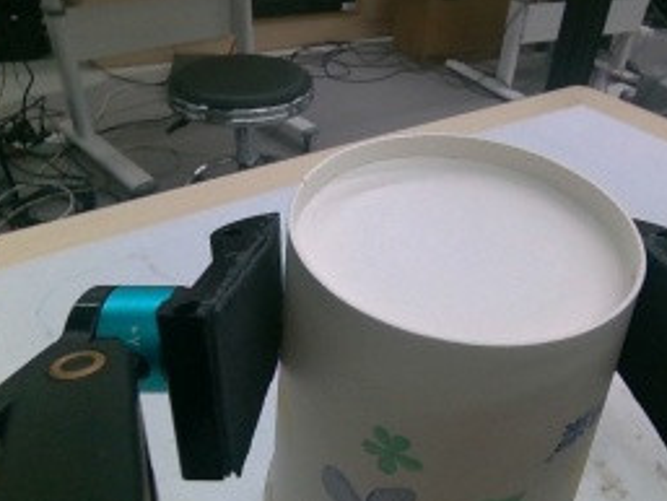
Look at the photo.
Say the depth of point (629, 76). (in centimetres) 237.1cm
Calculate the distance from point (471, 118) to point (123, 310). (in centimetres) 62.0cm
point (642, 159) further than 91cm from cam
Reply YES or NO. NO
